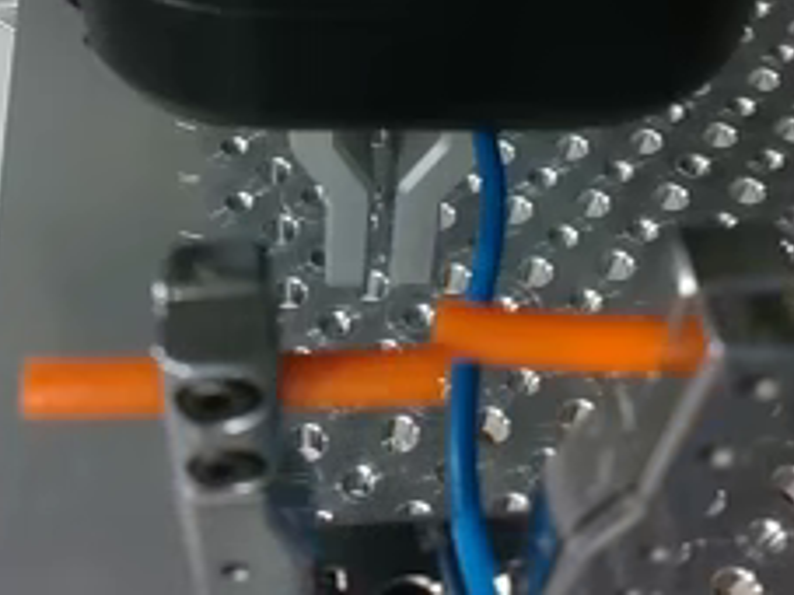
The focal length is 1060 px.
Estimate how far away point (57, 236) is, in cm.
26.8
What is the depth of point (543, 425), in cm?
23.2
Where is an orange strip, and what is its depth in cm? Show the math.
Pixel: (631, 344)
Edge pixels: (434, 331), (703, 351)
Apparent span = sqrt((703 - 434)^2 + (351 - 331)^2) = 270 px
Actual span: about 1.4 cm
Distance = focal length * actual span / apparent span = 1060 * 1.4 / 270 = 5.5 cm
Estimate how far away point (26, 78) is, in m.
0.305
